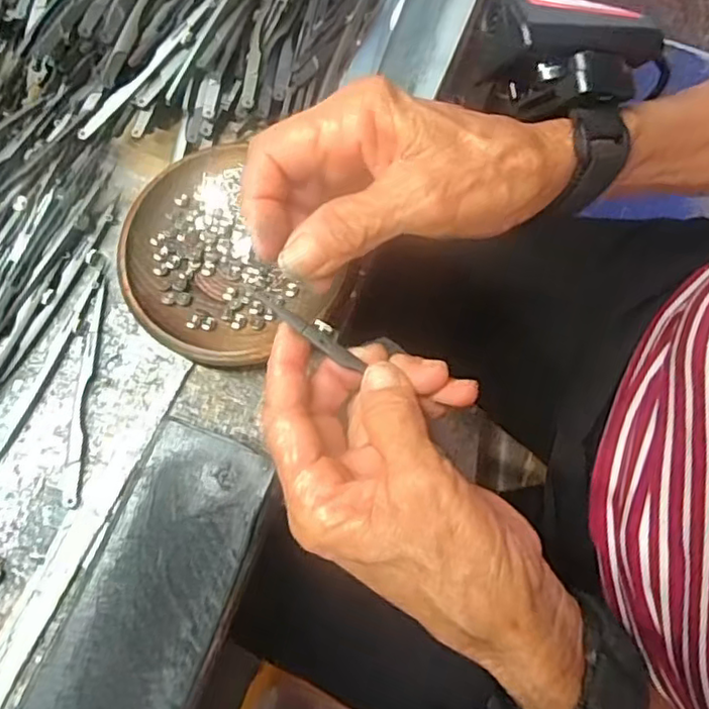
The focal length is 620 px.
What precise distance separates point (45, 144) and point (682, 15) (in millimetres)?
1294

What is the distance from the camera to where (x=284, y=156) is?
21.2 centimetres

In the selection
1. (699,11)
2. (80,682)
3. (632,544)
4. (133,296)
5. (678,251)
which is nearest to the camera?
(80,682)

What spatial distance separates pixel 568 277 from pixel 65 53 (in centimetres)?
32.5

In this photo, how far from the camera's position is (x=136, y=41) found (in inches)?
11.60

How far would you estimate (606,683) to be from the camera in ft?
0.681

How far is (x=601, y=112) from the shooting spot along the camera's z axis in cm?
23.5

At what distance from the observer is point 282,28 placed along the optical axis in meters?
0.327

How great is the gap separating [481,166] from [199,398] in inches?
6.55

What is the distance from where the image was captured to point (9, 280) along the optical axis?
285mm

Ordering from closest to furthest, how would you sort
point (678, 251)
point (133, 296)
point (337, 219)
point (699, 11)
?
point (337, 219), point (133, 296), point (678, 251), point (699, 11)

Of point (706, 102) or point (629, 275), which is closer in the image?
point (706, 102)

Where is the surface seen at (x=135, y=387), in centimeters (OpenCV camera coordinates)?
(-10.4, 1.5, 29.2)

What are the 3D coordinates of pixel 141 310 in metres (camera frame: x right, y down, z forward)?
(-0.100, -0.021, 0.286)

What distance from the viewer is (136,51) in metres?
0.293

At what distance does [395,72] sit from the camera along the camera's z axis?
0.337 metres

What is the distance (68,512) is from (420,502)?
16.9 centimetres

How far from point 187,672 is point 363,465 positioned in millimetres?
106

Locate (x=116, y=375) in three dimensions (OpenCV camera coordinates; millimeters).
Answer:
(-114, 9, 294)

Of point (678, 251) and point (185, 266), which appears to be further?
point (678, 251)

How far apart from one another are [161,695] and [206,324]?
0.150 m

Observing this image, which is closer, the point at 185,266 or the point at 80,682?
the point at 80,682

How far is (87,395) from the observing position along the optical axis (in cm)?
29.2
